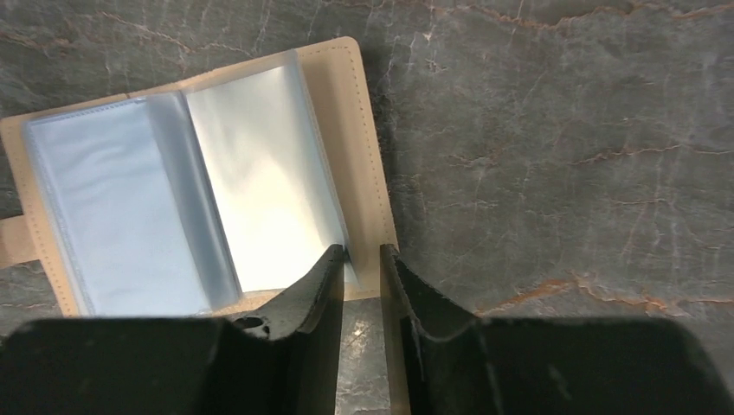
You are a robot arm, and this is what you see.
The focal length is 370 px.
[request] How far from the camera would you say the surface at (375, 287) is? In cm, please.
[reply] It's roughly 16.4 cm from the lens.
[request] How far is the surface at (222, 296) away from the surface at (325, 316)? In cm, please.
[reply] approx 10.1 cm
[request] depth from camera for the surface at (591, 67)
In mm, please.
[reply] About 155 mm from the camera.
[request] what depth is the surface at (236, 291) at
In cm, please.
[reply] Somewhere near 17.2 cm.
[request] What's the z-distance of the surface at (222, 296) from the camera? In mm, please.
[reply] 170 mm, roughly.
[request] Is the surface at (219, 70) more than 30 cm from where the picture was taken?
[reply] No
